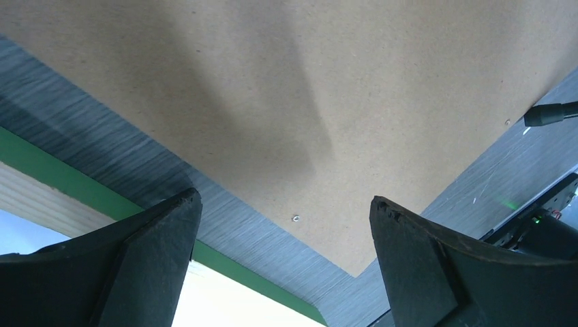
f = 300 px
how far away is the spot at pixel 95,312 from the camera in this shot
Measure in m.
approximately 0.071 m

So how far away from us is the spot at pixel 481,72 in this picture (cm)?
approximately 20.1 cm

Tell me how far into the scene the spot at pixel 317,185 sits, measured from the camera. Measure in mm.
approximately 183 mm

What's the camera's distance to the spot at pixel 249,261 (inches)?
approximately 7.6 in

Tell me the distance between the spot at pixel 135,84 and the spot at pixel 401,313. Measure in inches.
approximately 5.1 in

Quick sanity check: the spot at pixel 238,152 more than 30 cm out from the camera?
no

